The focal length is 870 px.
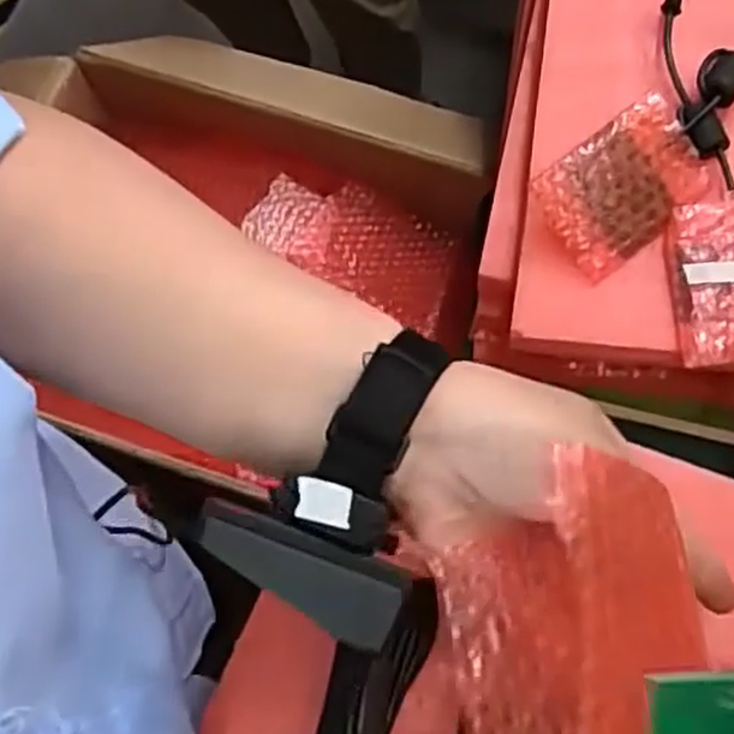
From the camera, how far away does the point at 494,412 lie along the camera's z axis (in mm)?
290

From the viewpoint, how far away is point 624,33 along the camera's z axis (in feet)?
1.742

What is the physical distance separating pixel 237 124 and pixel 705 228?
45.8cm

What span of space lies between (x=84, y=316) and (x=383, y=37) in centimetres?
89.6

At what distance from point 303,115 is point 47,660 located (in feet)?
1.828

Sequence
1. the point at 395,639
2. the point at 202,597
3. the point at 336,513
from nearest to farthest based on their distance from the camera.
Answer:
the point at 336,513, the point at 395,639, the point at 202,597

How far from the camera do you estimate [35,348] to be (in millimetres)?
344

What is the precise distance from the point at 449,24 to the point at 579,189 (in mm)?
1164

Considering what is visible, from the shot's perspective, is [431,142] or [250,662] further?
[431,142]

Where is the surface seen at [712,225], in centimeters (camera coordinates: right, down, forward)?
(19.8, -8.1, 47.5)

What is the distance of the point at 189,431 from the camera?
33.5 centimetres

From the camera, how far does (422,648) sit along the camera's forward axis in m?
0.393

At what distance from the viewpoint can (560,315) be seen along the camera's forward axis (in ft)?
1.634

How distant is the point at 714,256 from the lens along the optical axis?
47.5 centimetres

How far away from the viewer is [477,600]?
29.2 centimetres

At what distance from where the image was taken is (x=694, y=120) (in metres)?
0.482

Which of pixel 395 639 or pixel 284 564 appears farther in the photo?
pixel 395 639

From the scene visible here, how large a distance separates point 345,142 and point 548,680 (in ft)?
1.825

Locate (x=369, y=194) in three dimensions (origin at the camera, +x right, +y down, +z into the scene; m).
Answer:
(0.003, -0.164, 0.816)

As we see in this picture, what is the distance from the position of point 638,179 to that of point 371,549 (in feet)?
0.986

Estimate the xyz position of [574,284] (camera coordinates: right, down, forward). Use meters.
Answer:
(0.122, -0.048, 0.497)

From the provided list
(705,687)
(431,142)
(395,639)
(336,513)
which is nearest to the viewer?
(705,687)

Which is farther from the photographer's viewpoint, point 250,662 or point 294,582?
point 250,662
